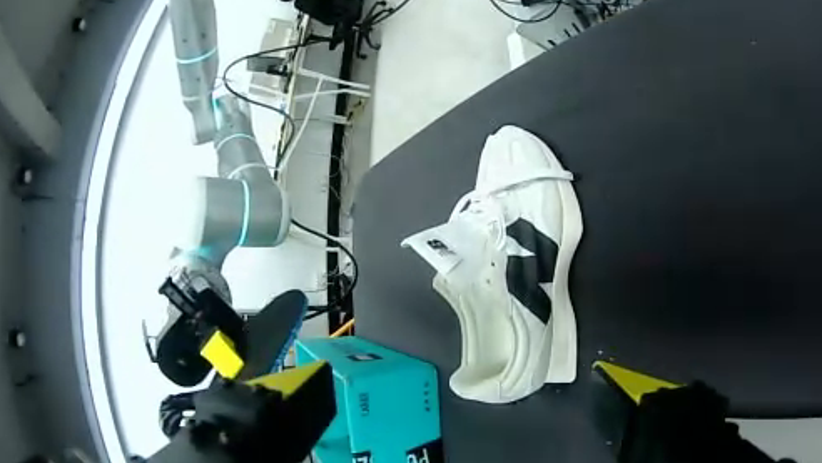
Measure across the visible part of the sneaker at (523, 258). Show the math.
True size ~ 14.9 cm
Endpoints: (435, 288), (578, 240)
Size in the image = sqrt((578 - 435)**2 + (288 - 240)**2) = 151 px
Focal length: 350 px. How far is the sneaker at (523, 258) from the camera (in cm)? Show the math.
Distance from the camera = focal length * true size / size in the image = 350 * 14.9 / 151 = 34.5 cm
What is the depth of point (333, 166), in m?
3.401
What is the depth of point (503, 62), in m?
1.547
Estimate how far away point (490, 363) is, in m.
0.334
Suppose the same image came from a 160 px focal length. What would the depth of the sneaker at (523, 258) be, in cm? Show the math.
Distance from the camera = focal length * true size / size in the image = 160 * 14.9 / 151 = 15.8 cm
